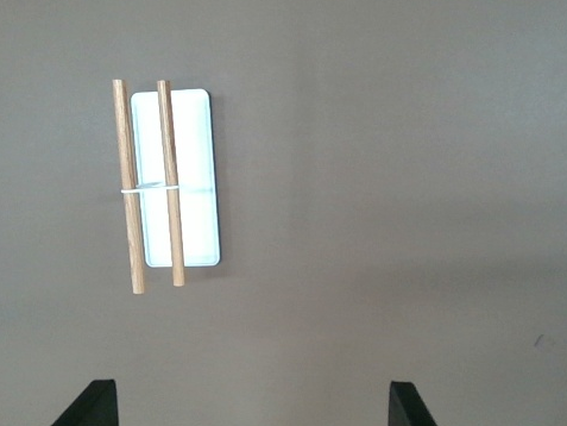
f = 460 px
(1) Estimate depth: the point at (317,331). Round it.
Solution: The depth is 0.66 m.
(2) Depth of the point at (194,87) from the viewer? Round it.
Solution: I'd estimate 0.63 m.
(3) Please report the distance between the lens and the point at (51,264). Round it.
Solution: 0.67 m or so.
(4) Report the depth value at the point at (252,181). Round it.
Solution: Roughly 0.64 m from the viewpoint.
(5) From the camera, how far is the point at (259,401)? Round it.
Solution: About 0.68 m from the camera.
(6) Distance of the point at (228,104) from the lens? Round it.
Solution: Roughly 0.63 m.
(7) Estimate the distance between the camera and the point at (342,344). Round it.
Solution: I'd estimate 0.66 m.
